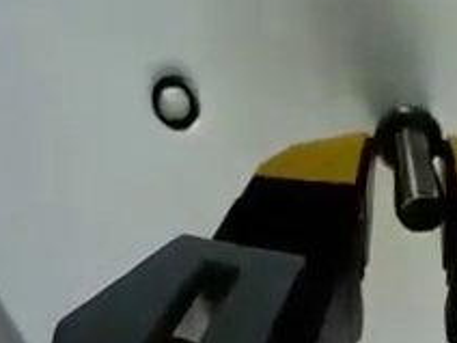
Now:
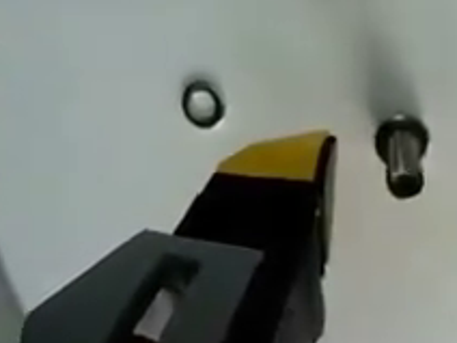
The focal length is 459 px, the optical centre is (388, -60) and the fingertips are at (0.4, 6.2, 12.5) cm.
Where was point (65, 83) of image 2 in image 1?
[33, 83]
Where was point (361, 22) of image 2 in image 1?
out of view
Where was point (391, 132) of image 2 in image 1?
[397, 128]
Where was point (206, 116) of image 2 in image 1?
[180, 115]
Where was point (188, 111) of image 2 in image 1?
[160, 110]
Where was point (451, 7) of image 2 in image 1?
out of view
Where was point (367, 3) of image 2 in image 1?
out of view
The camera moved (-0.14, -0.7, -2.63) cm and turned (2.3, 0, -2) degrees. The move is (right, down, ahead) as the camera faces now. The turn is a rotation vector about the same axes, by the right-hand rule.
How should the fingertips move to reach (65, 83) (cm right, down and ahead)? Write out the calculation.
In image 1: (33, 83)
Lens distortion: too large to triangulate
Estimated depth ≈ 16.0 cm
Right of the camera ≈ -14.4 cm
Down from the camera ≈ 6.3 cm
From the fingertips = (right, down, depth) − fingertips = (-14.4, 6.3, 16.0) − (0.4, 6.2, 12.5) = (-14.8, 0.1, 3.5) cm
If I closed now, would that point be between the fingertips? no
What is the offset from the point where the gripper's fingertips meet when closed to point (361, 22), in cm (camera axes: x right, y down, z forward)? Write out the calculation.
In image 1: out of view, so can't triangulate
Estimated depth ≈ 16.6 cm
Right of the camera = (x − centre x) × depth ÷ focal length = (361 − 388) × 16.6 ÷ 459 = -1.0 cm
Down from the camera = (y − centre y) × depth ÷ focal length = (22 − (-60)) × 16.6 ÷ 459 = 3.0 cm
From the fingertips = (right, down, depth) − fingertips = (-1.0, 3.0, 16.6) − (0.4, 6.2, 12.5) = (-1.4, -3.2, 4.1) cm
If I closed now, would that point be between the fingertips? no
